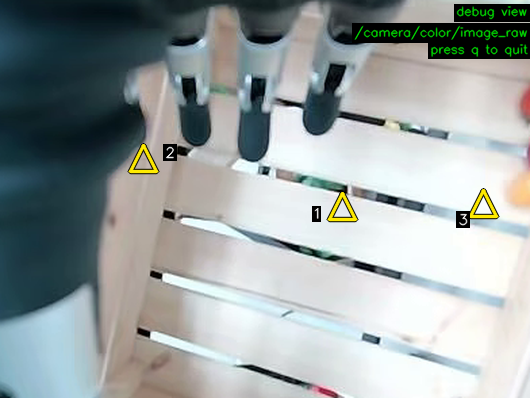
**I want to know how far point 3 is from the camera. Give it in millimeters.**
374

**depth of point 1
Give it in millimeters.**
384

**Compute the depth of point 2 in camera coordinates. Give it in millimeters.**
338

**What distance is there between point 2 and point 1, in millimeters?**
173

